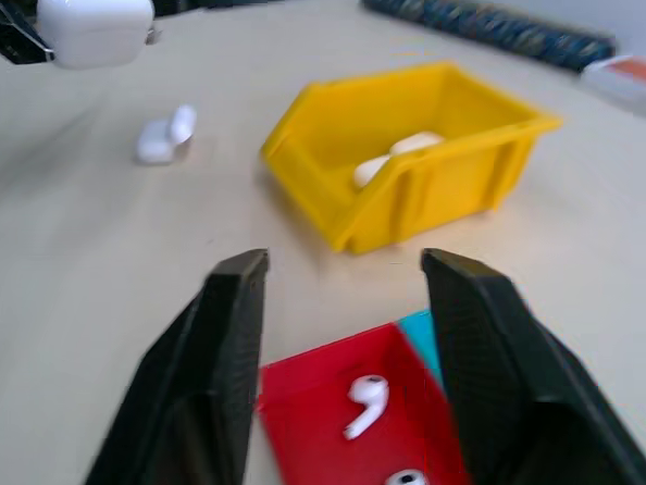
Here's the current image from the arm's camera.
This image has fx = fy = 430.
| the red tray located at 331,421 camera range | 0.212 m |
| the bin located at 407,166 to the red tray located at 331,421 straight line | 0.146 m |
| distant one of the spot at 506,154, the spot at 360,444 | The spot at 506,154 |
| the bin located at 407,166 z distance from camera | 0.250 m |
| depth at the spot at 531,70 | 0.611 m |
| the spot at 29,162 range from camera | 0.371 m |
